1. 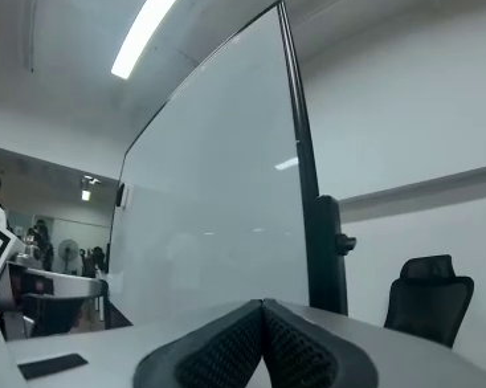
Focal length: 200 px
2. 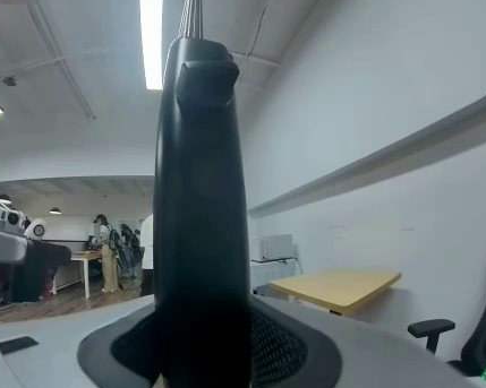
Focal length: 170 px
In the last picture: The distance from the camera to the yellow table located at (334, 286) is 88.1 centimeters.
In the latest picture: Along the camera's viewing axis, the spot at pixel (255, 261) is 185.2 centimeters out.
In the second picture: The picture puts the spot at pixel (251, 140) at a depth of 295.2 centimeters.
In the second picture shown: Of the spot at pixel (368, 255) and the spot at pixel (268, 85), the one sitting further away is the spot at pixel (268, 85).
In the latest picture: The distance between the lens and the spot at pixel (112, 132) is 269.7 centimeters.
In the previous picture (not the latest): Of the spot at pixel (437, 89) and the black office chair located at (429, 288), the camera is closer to the black office chair located at (429, 288).
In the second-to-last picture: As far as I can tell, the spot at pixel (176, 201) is 52.4 centimeters from the camera.
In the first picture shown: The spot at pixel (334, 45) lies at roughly 177.2 centimeters from the camera.
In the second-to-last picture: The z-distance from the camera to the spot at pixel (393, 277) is 109.6 centimeters.
